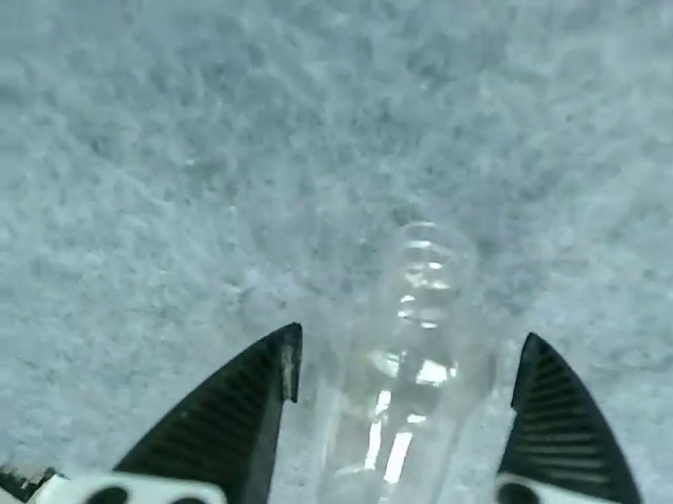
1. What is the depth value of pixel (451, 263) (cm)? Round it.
About 12 cm.
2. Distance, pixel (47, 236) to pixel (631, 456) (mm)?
About 189 mm.
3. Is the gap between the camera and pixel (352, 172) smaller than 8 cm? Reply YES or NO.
NO.
